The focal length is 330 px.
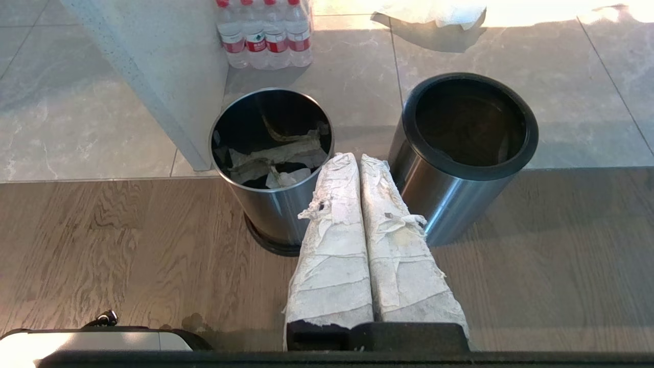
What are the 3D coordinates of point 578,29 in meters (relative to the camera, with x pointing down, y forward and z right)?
(-0.509, 1.065, 0.814)

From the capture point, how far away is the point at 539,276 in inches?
28.24

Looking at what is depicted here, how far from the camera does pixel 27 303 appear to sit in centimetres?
70.5

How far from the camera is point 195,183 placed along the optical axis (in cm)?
82.6

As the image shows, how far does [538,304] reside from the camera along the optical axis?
69.2 centimetres

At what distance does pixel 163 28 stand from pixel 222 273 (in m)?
0.506

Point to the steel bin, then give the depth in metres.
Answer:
(454, 204), 0.568 metres

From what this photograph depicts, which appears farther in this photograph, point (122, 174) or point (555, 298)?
point (122, 174)

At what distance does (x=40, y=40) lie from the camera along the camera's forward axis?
1086mm

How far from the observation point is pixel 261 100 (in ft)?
1.882

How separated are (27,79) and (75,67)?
0.141 m

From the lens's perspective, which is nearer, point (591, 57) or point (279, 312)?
point (279, 312)

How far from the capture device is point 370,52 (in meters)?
1.029

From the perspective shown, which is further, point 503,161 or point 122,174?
point 122,174

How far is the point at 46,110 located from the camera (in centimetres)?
94.5

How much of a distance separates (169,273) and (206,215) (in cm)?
15.0

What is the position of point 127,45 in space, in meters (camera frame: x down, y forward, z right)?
(-0.221, 0.515, -0.315)

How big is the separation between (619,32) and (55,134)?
1.735 m
